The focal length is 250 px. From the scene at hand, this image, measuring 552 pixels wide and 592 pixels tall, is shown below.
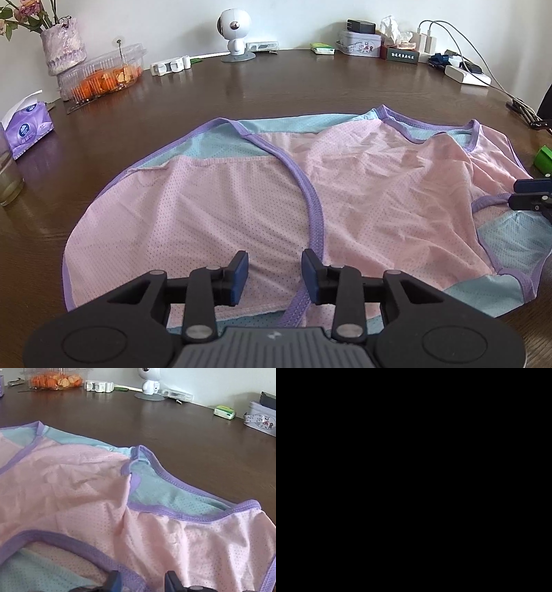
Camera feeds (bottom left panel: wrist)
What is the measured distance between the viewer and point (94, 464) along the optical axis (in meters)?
0.311

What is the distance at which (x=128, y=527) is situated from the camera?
0.665ft

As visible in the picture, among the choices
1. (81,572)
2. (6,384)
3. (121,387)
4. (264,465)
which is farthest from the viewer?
(6,384)

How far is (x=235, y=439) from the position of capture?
1.548ft

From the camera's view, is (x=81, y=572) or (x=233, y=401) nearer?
(x=81, y=572)

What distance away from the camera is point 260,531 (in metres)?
0.212

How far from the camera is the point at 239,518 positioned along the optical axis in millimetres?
226

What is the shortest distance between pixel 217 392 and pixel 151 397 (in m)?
0.190

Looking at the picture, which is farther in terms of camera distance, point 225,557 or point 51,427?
point 51,427

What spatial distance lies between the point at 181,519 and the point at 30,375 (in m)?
0.818

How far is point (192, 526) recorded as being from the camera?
21.8 cm

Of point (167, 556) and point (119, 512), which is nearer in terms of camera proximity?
point (167, 556)

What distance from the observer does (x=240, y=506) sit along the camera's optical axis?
9.59 inches

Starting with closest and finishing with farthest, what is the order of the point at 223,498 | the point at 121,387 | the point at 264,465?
the point at 223,498 < the point at 264,465 < the point at 121,387

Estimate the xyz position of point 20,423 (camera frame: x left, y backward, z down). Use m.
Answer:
(0.242, -0.467, -0.125)

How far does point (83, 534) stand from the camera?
0.199m

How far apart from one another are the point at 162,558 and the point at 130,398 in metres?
0.561

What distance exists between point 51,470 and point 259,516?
24.2 centimetres

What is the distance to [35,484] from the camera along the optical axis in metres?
0.266

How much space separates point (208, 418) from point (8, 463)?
45.1cm

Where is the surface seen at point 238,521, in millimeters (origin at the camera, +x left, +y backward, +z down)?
(-97, -223, 38)

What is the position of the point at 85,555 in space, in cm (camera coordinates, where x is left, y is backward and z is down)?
(4.1, -18.1, 5.7)

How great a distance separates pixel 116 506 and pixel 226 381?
583 mm
